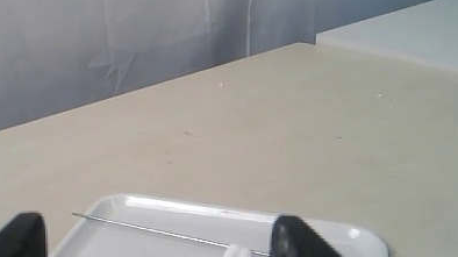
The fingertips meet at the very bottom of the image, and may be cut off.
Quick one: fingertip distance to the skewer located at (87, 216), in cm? 42.9 cm
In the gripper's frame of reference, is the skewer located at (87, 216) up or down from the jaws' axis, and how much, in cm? 21.9 cm down
